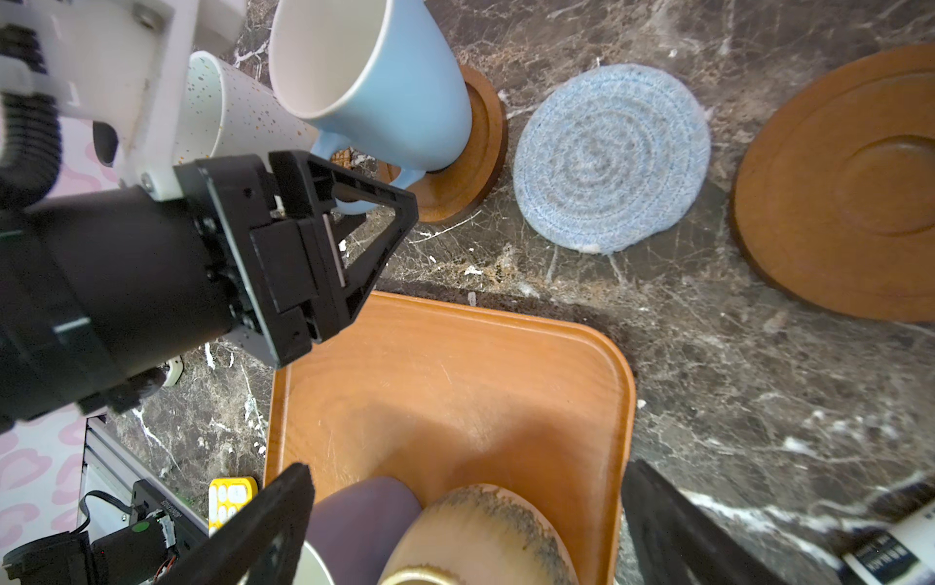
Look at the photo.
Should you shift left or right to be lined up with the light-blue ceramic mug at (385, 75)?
Left, that's it.
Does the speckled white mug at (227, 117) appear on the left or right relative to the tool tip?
My answer: left.
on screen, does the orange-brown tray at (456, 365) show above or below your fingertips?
The orange-brown tray at (456, 365) appears above the fingertips in the picture.
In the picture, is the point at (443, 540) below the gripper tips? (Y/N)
Y.
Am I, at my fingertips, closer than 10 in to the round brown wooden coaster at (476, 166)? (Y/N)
Y
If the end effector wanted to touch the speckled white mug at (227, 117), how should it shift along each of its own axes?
It's 6.3 in left, 3.5 in up and 7.1 in forward.
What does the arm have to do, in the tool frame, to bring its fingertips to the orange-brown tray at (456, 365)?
The hand-frame displacement from the fingertips to the orange-brown tray at (456, 365) is 0.3 in left, 2.5 in down and 5.2 in forward.
